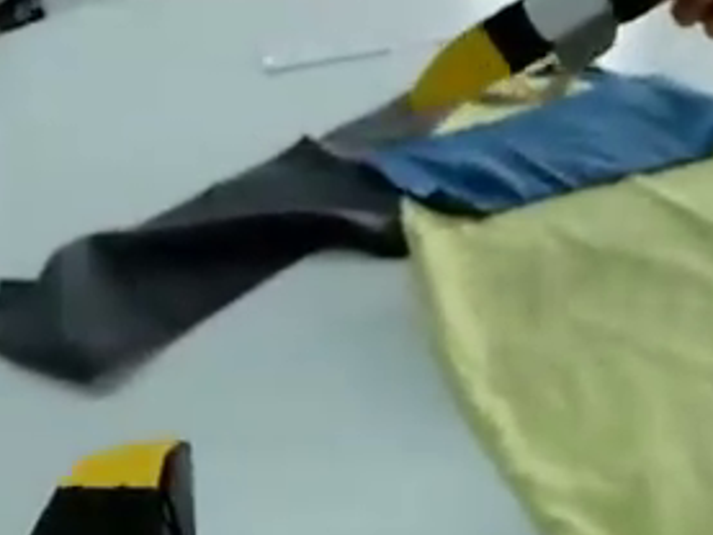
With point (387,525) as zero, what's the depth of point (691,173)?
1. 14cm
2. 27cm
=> 1
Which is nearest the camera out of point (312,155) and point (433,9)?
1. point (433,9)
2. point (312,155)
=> 2
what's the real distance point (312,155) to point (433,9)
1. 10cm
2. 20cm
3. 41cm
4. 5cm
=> 3
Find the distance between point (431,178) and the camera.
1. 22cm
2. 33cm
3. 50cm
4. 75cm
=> 2
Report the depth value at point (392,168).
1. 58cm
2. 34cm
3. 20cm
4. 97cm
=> 2
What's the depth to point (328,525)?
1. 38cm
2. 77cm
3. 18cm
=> 3
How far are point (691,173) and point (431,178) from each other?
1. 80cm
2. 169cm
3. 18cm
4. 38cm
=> 3
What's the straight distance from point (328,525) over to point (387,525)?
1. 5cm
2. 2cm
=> 2
